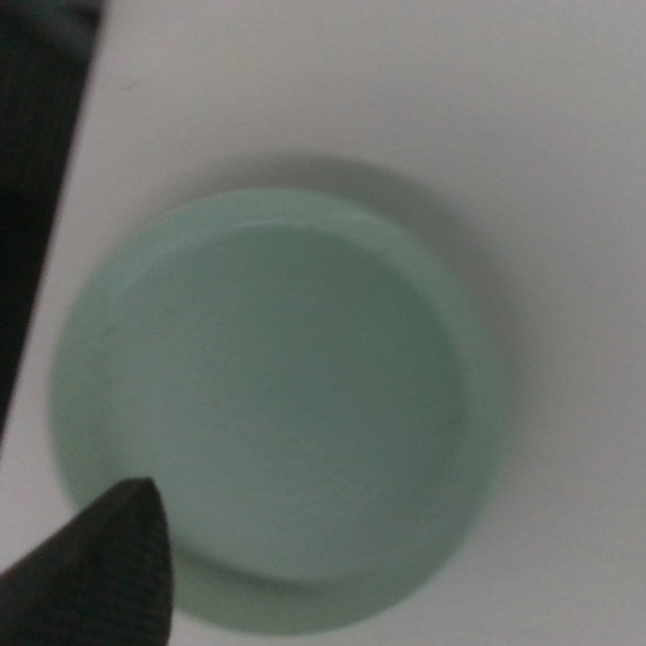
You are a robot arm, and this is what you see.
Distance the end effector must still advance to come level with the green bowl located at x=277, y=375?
Approx. 21.6 cm

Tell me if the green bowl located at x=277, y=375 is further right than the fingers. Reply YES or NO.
NO

